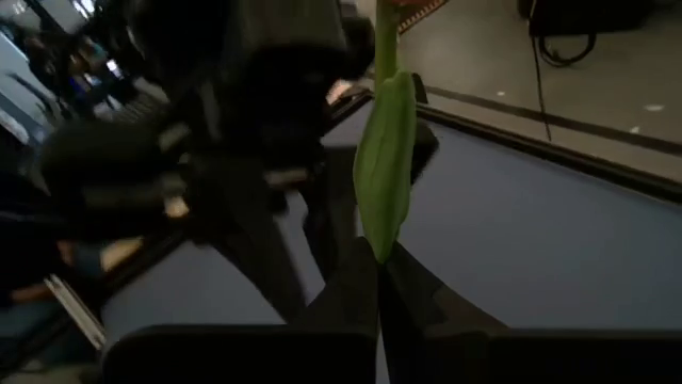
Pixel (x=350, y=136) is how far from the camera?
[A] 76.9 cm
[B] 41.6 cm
A
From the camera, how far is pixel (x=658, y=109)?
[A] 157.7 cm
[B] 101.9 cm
A
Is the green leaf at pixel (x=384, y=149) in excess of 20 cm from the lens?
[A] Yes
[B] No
B
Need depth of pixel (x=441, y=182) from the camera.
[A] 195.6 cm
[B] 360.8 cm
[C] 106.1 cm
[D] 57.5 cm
D
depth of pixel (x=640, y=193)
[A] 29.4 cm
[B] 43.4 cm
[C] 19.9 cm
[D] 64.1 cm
B
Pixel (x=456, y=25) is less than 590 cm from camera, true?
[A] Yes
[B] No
A
